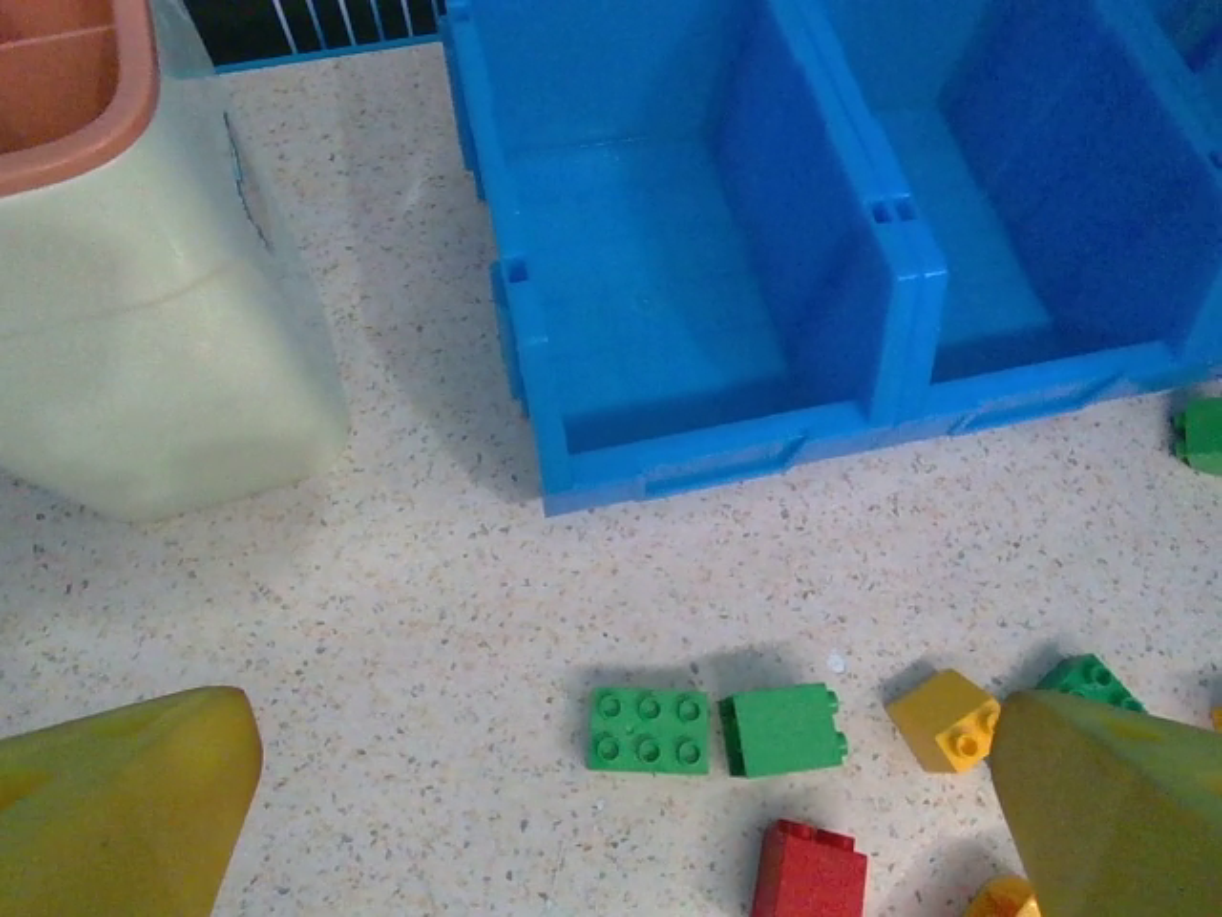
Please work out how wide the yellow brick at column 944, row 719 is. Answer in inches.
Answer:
1.5
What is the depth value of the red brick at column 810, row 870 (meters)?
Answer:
0.271
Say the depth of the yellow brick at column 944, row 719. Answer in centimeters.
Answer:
30.0
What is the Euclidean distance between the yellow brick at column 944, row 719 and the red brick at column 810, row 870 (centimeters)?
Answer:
8.2
